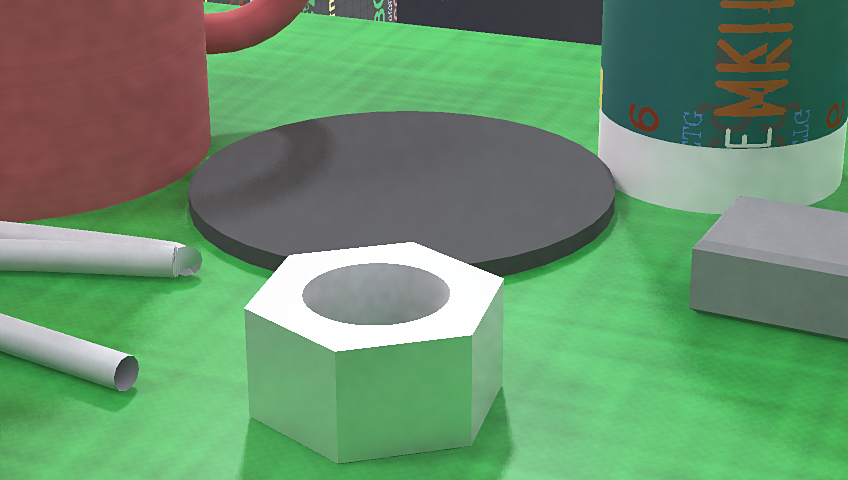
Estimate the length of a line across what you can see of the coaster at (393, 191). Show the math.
Real span ≈ 9.1 cm
Edges: (189, 187), (614, 197)
Span in the image = √((614 − 189)² + (197 − 187)²) = 425 px
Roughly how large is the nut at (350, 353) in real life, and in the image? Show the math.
Real span ≈ 4.3 cm
Edges: (247, 359), (502, 346)
Span in the image = √((502 − 247)² + (359 − 346)²) = 255 px
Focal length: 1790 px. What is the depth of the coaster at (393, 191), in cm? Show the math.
Depth = focal length × real span / span in the image = 1790 × 9.1 / 425 = 38.3 cm
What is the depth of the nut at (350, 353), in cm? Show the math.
Depth = focal length × real span / span in the image = 1790 × 4.3 / 255 = 30.2 cm
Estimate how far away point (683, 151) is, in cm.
38.0
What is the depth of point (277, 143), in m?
0.412
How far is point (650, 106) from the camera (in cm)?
38.0
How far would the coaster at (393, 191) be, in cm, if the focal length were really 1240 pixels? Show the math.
Depth = focal length × real span / span in the image = 1240 × 9.1 / 425 = 26.6 cm
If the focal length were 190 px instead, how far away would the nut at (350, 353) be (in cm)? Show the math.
Depth = focal length × real span / span in the image = 190 × 4.3 / 255 = 3.2 cm
